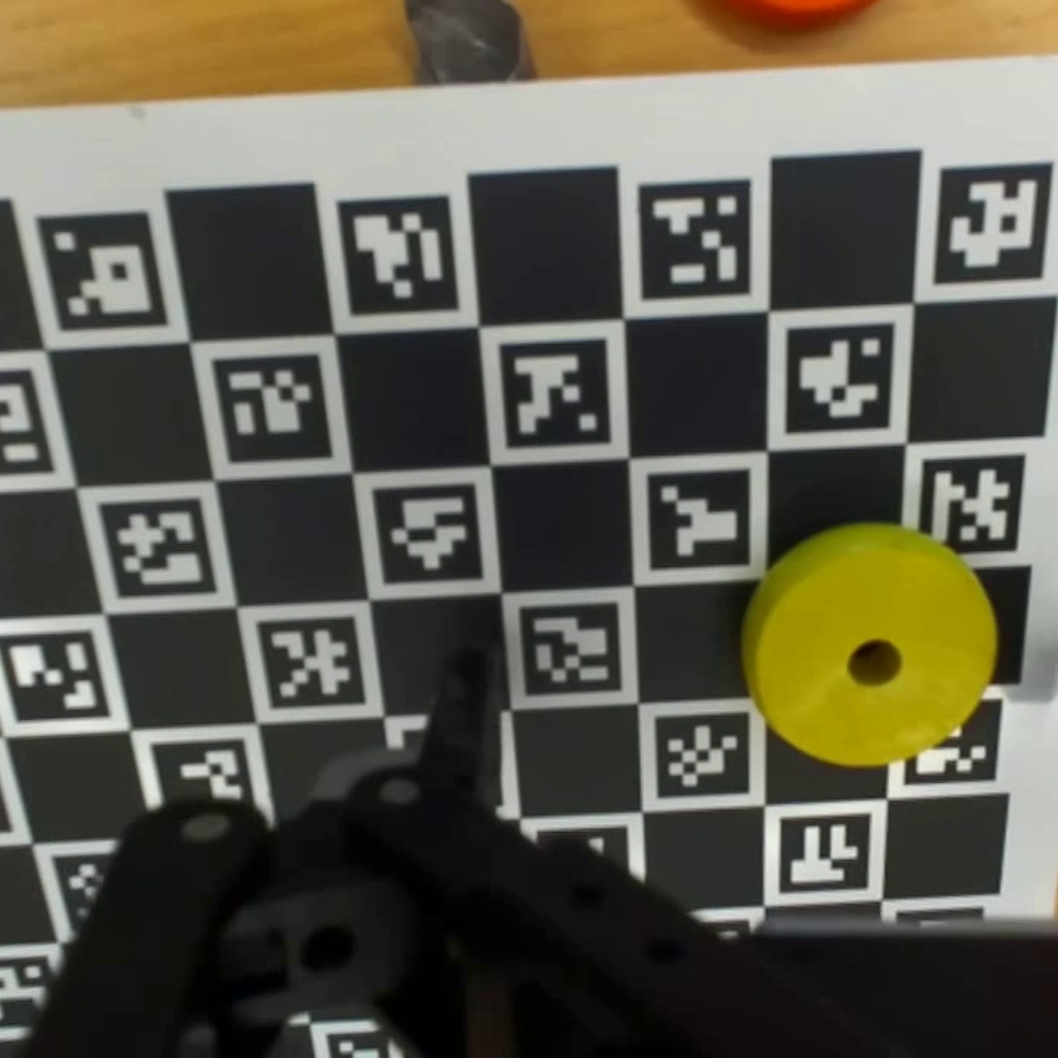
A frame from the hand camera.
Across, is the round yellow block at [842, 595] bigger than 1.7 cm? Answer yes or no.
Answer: yes
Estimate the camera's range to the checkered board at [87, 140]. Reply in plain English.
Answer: Its depth is about 14.0 cm.
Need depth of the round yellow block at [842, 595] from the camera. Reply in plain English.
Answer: Maybe 15.3 cm.
